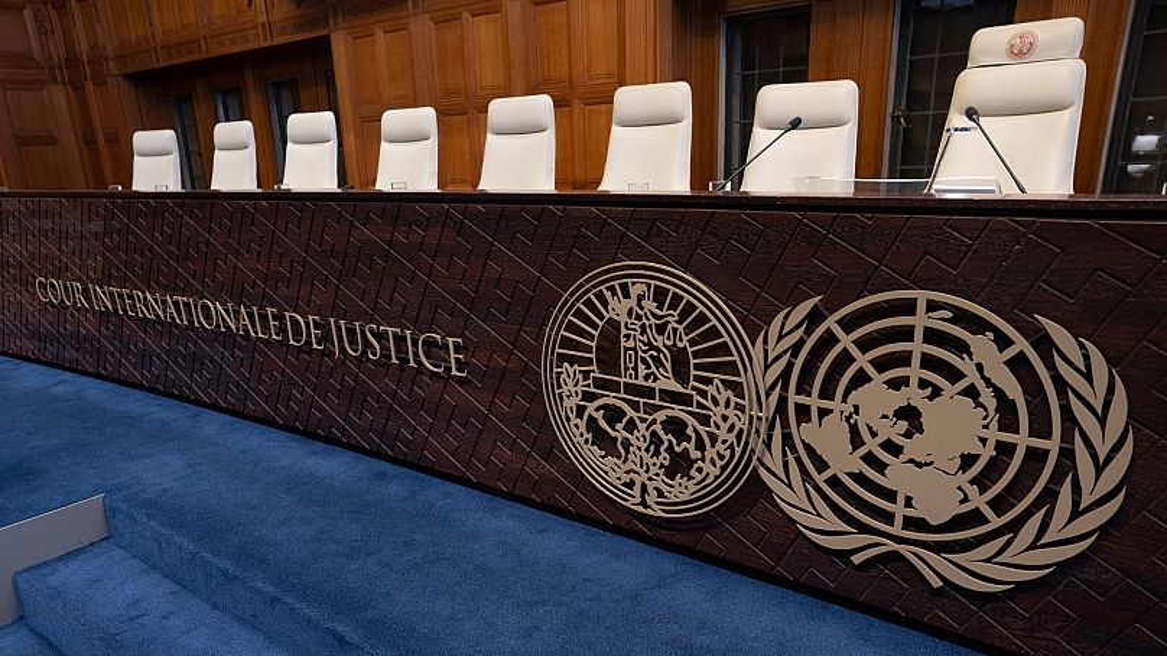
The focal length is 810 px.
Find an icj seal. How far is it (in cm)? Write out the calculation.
Position in the image: (653, 390)
Edges: (601, 269), (705, 509)
Span in the image = √((705 − 601)² + (509 − 269)²) = 262 px
True span ≈ 61.6 cm
Distance from the camera = focal length × true span ÷ span in the image = 810 × 61.6 ÷ 262 = 190.4 cm
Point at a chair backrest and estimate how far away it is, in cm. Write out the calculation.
Position in the image: (1020, 106)
Edges: (1001, 188), (1046, 20)
Span in the image = √((1046 − 1001)² + (188 − 20)²) = 174 px
True span ≈ 65.6 cm
Distance from the camera = focal length × true span ÷ span in the image = 810 × 65.6 ÷ 174 = 305.4 cm
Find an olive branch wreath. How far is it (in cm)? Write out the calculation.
Position in the image: (1005, 549)
Edges: (760, 457), (1124, 486)
Span in the image = √((1124 − 760)² + (486 − 457)²) = 365 px
True span ≈ 68.8 cm
Distance from the camera = focal length × true span ÷ span in the image = 810 × 68.8 ÷ 365 = 152.7 cm
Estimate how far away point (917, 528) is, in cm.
163.5
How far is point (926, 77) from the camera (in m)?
4.54
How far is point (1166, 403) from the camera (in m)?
1.40
